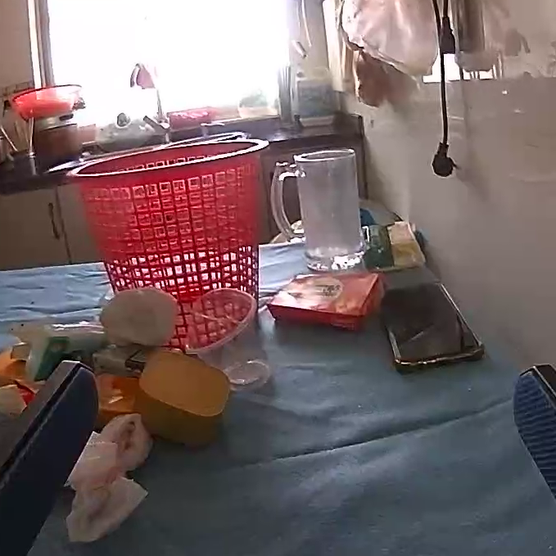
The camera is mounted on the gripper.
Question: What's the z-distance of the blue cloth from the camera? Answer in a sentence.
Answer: Seen from the camera, the blue cloth lies at a depth of 22.6cm.

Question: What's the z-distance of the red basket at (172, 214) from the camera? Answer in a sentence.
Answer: Seen from the camera, the red basket at (172, 214) lies at a depth of 41.9cm.

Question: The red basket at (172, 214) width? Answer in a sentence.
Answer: For the red basket at (172, 214), the width is 16.1cm.

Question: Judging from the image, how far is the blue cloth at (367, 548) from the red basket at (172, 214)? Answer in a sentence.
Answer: The straight-line distance between the blue cloth at (367, 548) and the red basket at (172, 214) is 30.1cm.

